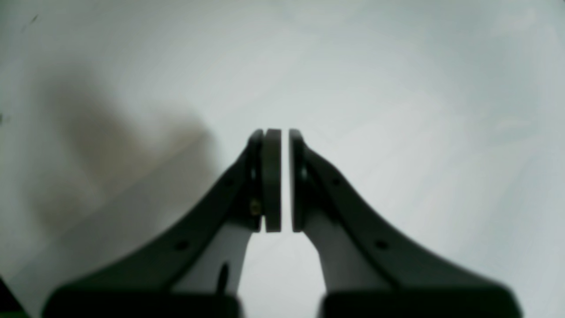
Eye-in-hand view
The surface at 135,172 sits 0.22 meters from the camera.
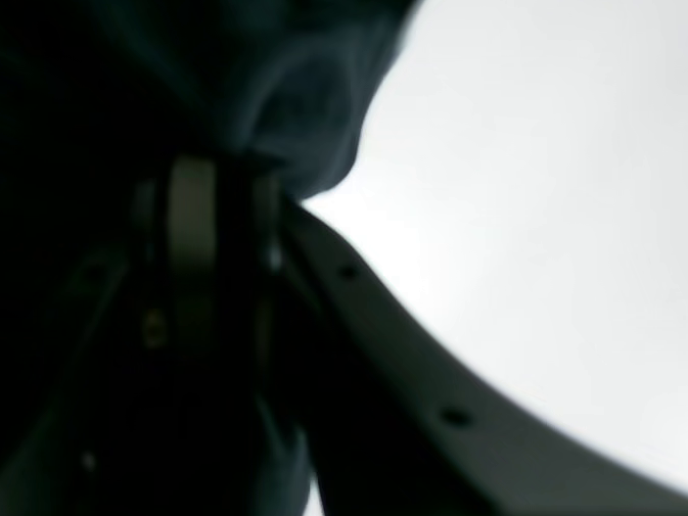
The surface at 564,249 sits 0.31 meters from the camera.
